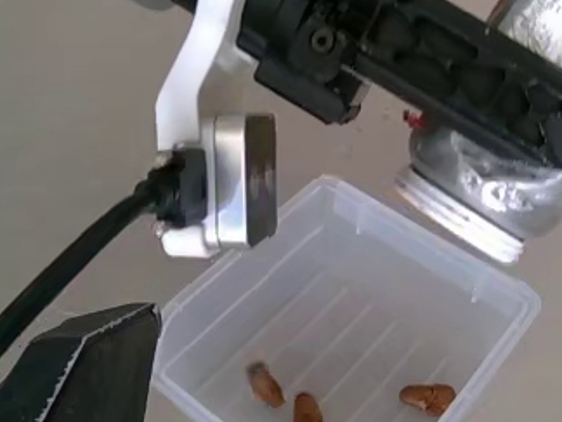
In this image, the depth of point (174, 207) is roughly 7.0 inches.
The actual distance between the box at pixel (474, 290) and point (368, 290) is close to 1.8 inches.
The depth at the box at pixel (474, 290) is 10.5 inches.
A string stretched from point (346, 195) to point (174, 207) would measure 4.6 inches.
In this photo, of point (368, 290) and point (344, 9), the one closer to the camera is point (344, 9).
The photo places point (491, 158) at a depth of 7.0 inches.
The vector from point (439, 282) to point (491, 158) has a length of 4.1 inches.
